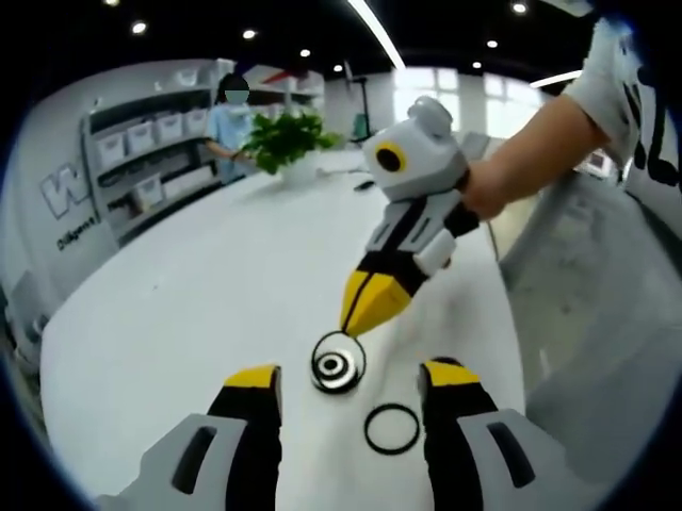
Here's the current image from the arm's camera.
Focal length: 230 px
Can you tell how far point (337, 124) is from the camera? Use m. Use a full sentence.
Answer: As far as I can tell, point (337, 124) is 3.937 m from the camera.
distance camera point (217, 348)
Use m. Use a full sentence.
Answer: Point (217, 348) is at a depth of 0.217 m.
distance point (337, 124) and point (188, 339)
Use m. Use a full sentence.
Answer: The actual distance between point (337, 124) and point (188, 339) is close to 4.682 m.
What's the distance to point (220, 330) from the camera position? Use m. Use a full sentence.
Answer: Relative to the camera, point (220, 330) sits at a depth of 0.241 m.
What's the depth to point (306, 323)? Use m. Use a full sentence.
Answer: The distance from the camera to point (306, 323) is 0.247 m.
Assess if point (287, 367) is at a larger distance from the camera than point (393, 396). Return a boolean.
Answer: true
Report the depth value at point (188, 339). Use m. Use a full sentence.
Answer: Along the camera's viewing axis, point (188, 339) is 0.227 m out.
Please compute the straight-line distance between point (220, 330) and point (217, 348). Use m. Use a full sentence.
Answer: The vector from point (220, 330) to point (217, 348) has a length of 0.029 m.
